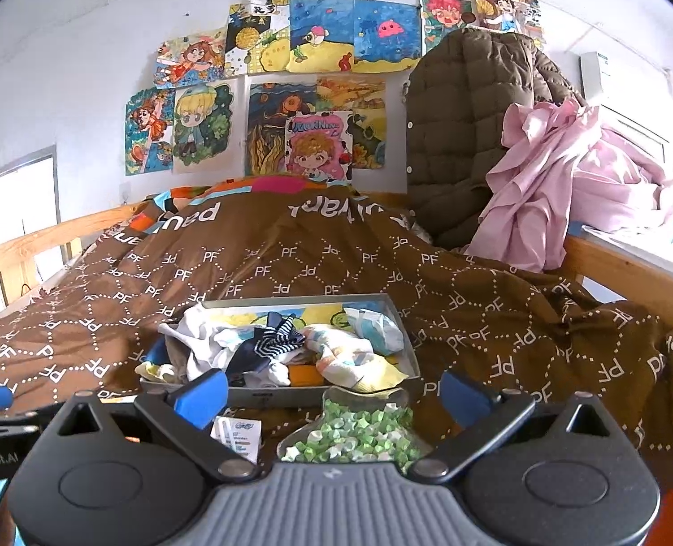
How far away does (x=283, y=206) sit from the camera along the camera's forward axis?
802 mm

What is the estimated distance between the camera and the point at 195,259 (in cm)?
68.3

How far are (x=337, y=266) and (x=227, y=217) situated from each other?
32.2cm

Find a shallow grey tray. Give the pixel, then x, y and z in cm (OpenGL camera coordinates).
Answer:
[281, 395], at (-6.2, -13.6, -35.1)

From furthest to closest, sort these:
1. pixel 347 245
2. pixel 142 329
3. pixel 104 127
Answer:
pixel 104 127 > pixel 347 245 > pixel 142 329

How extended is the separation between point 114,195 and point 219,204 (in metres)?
0.799

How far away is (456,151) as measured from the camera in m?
0.785

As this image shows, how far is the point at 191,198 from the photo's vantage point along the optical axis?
1.092 metres

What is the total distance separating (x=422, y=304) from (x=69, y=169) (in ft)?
5.429

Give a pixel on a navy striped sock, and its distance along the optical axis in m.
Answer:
(281, 341), 0.392 m

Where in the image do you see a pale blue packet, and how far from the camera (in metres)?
[377, 326], 0.430 metres

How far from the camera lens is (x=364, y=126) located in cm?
115.7

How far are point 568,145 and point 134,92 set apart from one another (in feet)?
5.024

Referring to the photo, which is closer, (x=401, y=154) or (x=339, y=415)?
(x=339, y=415)

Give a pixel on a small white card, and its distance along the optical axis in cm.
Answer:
(238, 435), 30.0 cm

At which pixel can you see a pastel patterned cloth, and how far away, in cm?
(352, 360), 35.5 cm

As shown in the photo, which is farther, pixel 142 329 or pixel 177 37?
pixel 177 37

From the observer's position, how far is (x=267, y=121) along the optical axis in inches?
45.12

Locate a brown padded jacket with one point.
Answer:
[460, 128]

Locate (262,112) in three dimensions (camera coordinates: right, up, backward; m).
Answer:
(-0.276, 0.612, -1.137)

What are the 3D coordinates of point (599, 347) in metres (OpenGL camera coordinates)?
(0.279, -0.074, -0.264)

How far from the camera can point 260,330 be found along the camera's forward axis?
17.55 inches

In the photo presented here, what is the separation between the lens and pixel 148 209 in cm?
97.2
